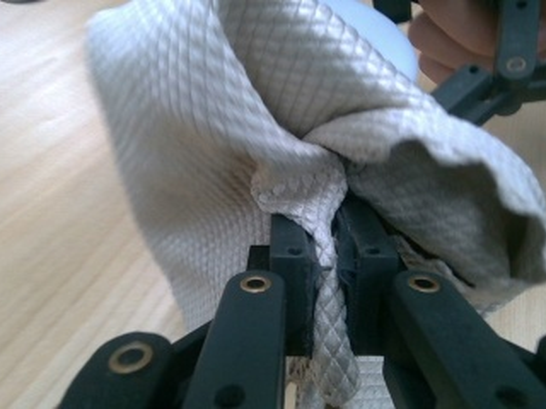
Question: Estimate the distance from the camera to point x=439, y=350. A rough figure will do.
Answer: 5 cm.

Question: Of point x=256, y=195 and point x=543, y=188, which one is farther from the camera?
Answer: Point x=543, y=188.

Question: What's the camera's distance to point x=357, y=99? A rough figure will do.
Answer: 8 cm.

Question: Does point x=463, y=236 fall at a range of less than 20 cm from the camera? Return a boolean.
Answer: True

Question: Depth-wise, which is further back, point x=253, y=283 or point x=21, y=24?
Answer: Point x=21, y=24.

